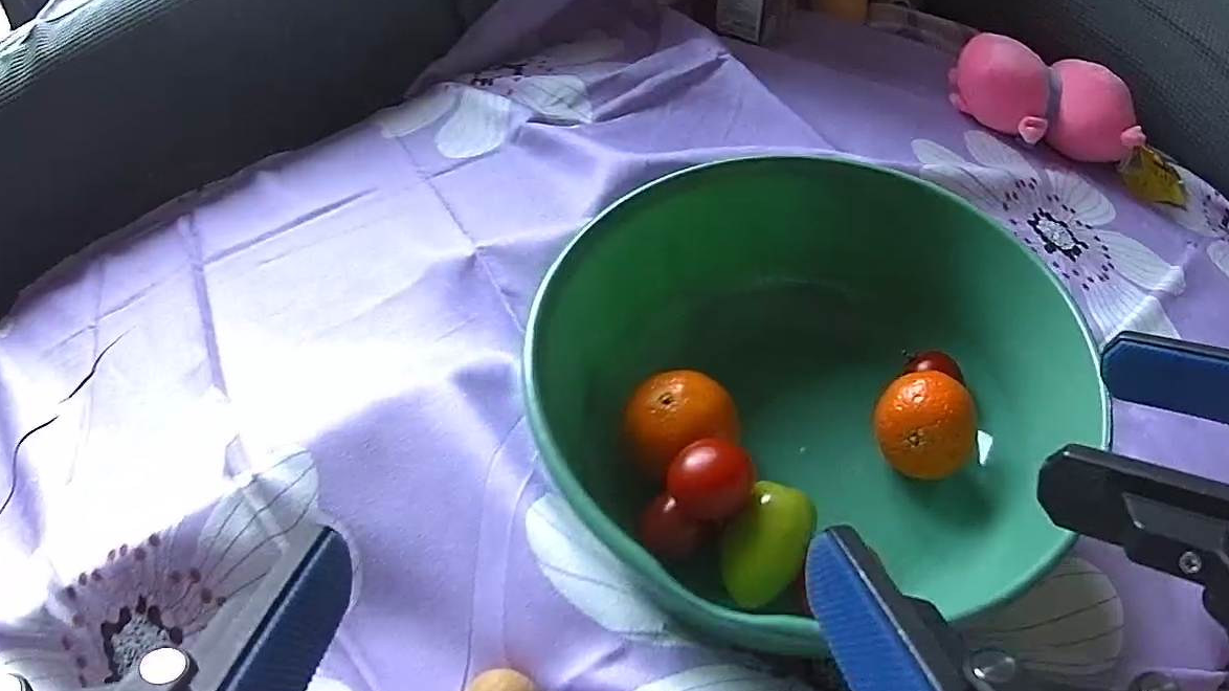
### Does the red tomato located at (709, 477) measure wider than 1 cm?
yes

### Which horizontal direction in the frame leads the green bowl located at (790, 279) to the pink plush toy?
right

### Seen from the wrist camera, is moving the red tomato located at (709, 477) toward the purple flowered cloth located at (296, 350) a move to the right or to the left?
left

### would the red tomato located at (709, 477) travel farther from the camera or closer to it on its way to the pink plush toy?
farther

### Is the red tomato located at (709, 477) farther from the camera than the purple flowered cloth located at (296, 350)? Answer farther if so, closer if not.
closer

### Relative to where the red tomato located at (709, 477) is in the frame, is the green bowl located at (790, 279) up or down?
up

